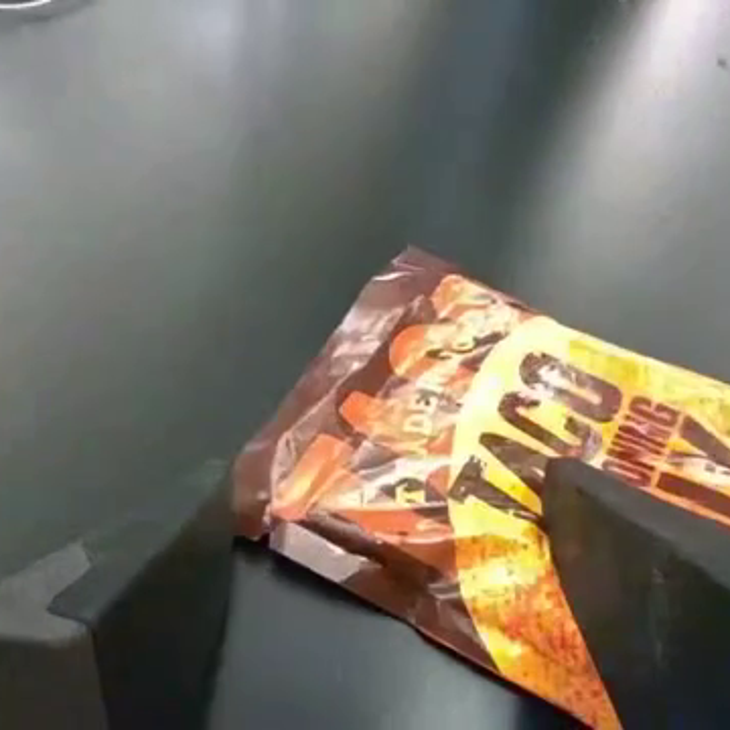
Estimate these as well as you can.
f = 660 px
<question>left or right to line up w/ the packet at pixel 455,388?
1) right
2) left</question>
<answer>1</answer>
